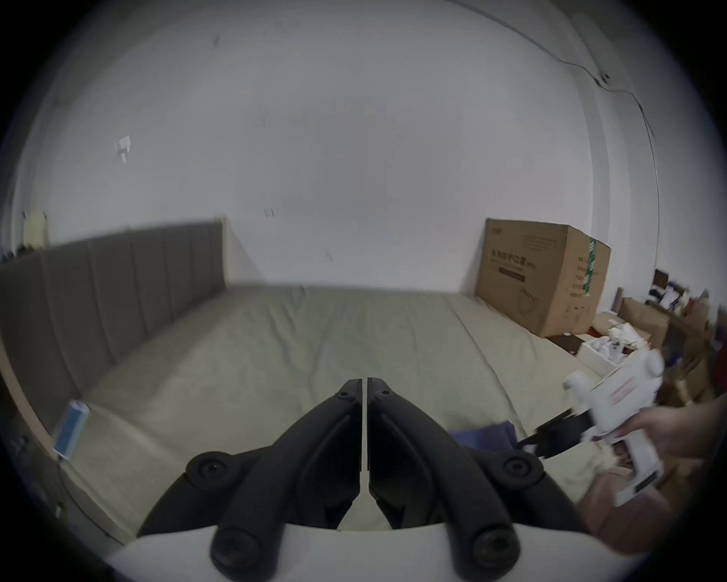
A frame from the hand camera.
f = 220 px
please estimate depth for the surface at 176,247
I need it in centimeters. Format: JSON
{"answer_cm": 59.6}
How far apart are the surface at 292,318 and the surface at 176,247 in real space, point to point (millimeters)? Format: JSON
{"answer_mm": 528}
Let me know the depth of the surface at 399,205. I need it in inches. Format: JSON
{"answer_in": 42.6}
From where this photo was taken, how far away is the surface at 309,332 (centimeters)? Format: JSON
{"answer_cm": 60.2}
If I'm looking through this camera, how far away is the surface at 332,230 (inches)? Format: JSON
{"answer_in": 43.1}
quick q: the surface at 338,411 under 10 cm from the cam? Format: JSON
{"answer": true}
